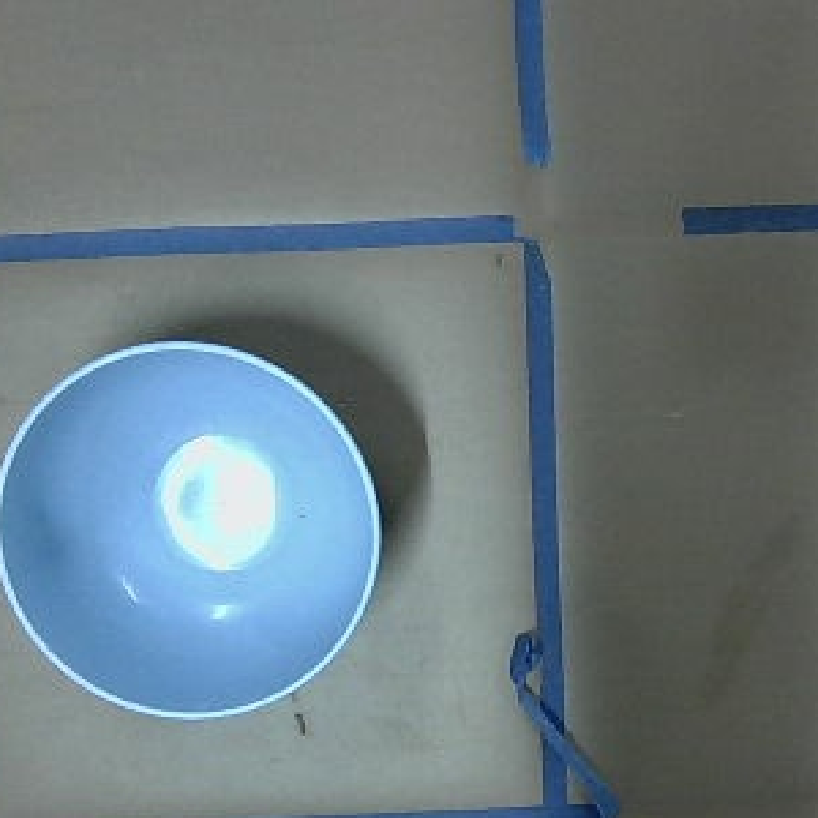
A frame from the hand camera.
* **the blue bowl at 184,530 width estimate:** 14 centimetres
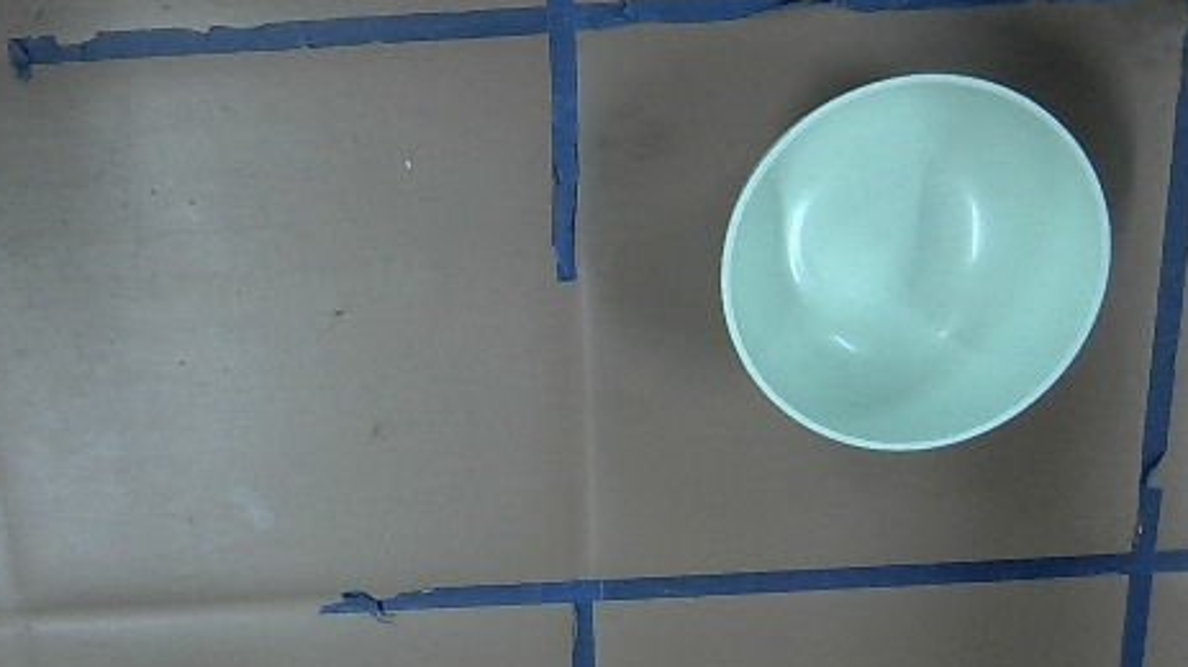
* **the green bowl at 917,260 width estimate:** 13 centimetres
